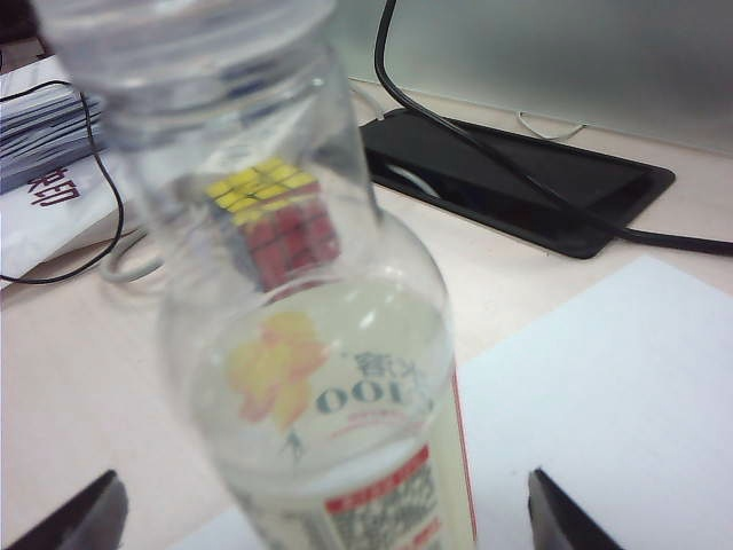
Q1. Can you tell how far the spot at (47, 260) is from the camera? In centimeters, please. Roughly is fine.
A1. About 37 centimeters from the camera.

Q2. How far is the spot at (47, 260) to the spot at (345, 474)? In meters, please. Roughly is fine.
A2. Approximately 0.36 meters.

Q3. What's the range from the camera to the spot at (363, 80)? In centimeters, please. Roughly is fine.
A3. Roughly 59 centimeters.

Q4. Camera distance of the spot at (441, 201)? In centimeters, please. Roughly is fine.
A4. 37 centimeters.

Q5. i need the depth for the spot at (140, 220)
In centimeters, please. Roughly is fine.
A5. It's 40 centimeters away.

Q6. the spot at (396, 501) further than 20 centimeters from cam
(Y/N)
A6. N.

